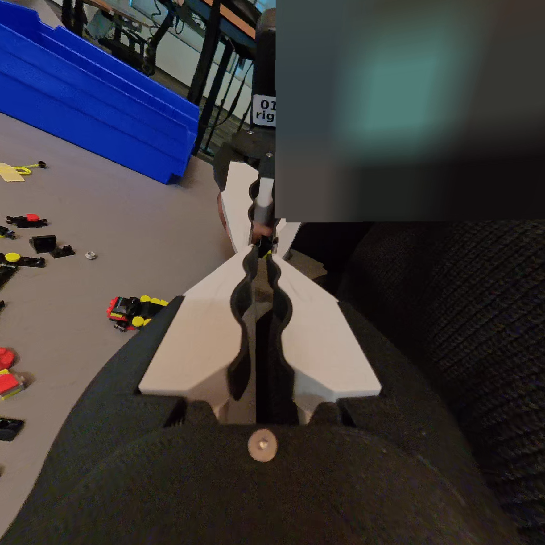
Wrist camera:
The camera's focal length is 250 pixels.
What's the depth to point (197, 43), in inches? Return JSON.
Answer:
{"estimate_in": 174.1}
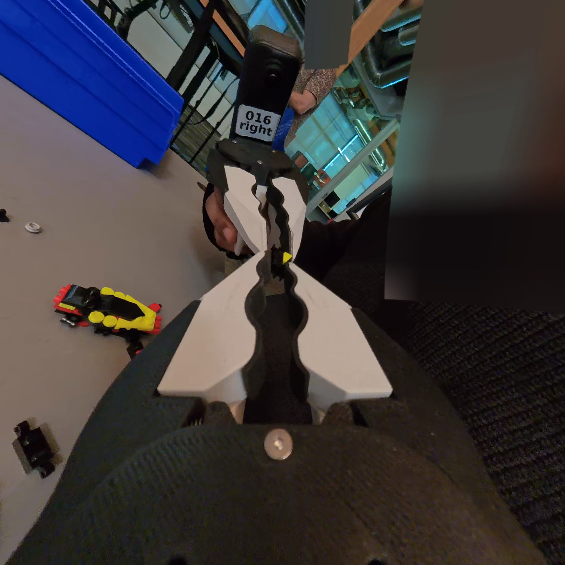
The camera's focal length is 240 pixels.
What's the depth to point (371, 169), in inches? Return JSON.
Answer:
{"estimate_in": 192.5}
